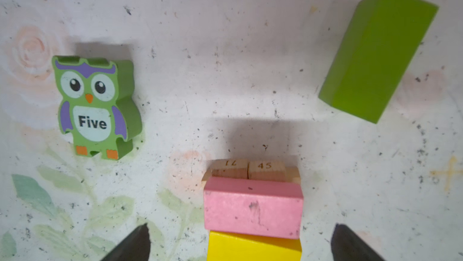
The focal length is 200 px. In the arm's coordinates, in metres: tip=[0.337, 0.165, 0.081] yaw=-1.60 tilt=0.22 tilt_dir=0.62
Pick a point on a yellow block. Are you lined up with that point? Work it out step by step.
Yellow block: pixel (261, 257)
Where the gripper would land: (245, 197)
Error right in the picture ≈ 0.011 m
Error up in the picture ≈ -0.042 m
Picture right, in the arm's axes = (cos(yaw), sin(yaw)) = (cos(-1.60), sin(-1.60)) = (-0.029, -1.000)
Picture up, in the arm's axes = (-sin(yaw), cos(yaw)) = (1.000, -0.029)
Move = error right * picture right + error up * picture up = 0.011 * (-0.029, -1.000) + (-0.042) * (1.000, -0.029) = (-0.042, -0.010) m
Target = tip + move = (0.337, 0.165) + (-0.042, -0.010) = (0.295, 0.155) m
Length of the move = sqrt((-0.042)^2 + (-0.010)^2) = 0.043 m
Lined up (within 0.02 m)? 0.043 >= 0.02, so no
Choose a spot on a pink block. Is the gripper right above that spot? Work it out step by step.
Pink block: pixel (247, 206)
Where the gripper would land: (245, 197)
Error right in the picture ≈ 0.002 m
Error up in the picture ≈ -0.006 m
Picture right, in the arm's axes = (cos(yaw), sin(yaw)) = (cos(-1.60), sin(-1.60)) = (-0.029, -1.000)
Picture up, in the arm's axes = (-sin(yaw), cos(yaw)) = (1.000, -0.029)
Move = error right * picture right + error up * picture up = 0.002 * (-0.029, -1.000) + (-0.006) * (1.000, -0.029) = (-0.006, -0.002) m
Target = tip + move = (0.337, 0.165) + (-0.006, -0.002) = (0.331, 0.163) m
Length of the move = sqrt((-0.006)^2 + (-0.002)^2) = 0.006 m
Lined up (within 0.02 m)? 0.006 < 0.02, so yes
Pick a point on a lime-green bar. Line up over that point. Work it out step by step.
Lime-green bar: pixel (393, 17)
Where the gripper would land: (245, 197)
Error right in the picture ≈ 0.073 m
Error up in the picture ≈ 0.093 m
Picture right, in the arm's axes = (cos(yaw), sin(yaw)) = (cos(-1.60), sin(-1.60)) = (-0.029, -1.000)
Picture up, in the arm's axes = (-sin(yaw), cos(yaw)) = (1.000, -0.029)
Move = error right * picture right + error up * picture up = 0.073 * (-0.029, -1.000) + 0.093 * (1.000, -0.029) = (0.091, -0.076) m
Target = tip + move = (0.337, 0.165) + (0.091, -0.076) = (0.428, 0.089) m
Length of the move = sqrt(0.091^2 + (-0.076)^2) = 0.119 m
Lined up already (within 0.02 m)? 0.119 >= 0.02, so no
